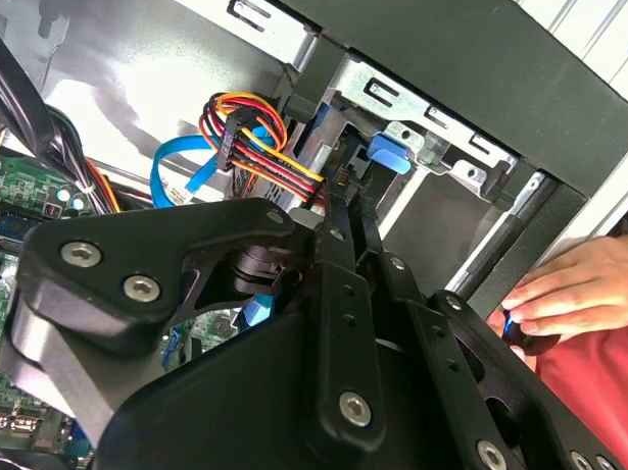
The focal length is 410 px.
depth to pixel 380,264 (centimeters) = 13
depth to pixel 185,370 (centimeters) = 7
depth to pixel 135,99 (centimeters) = 27
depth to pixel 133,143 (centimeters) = 28
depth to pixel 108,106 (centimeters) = 27
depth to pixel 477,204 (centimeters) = 20
